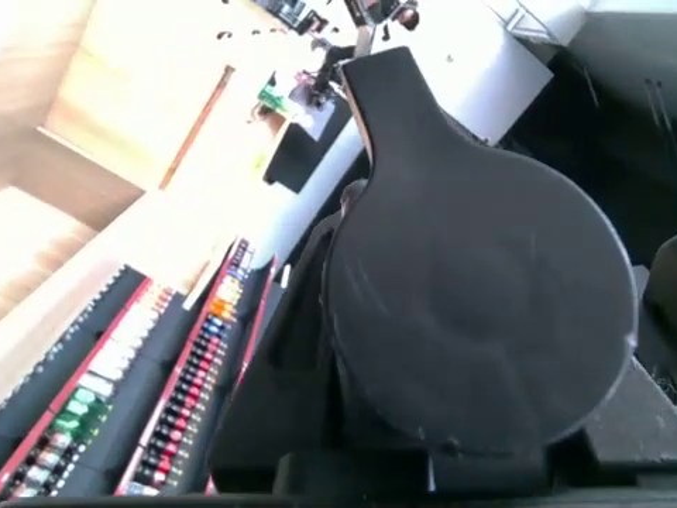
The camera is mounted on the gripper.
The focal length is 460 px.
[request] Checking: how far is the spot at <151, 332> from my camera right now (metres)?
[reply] 1.018m
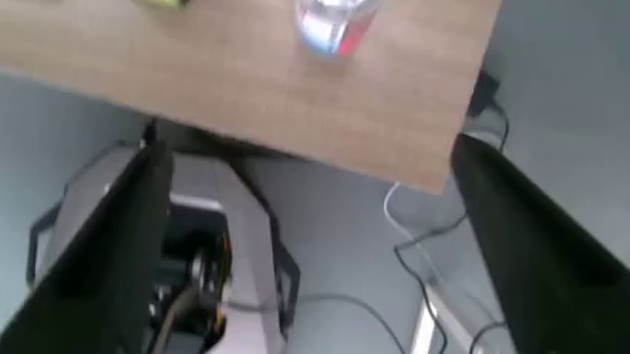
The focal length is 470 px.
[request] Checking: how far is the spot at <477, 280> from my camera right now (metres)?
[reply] 1.199m
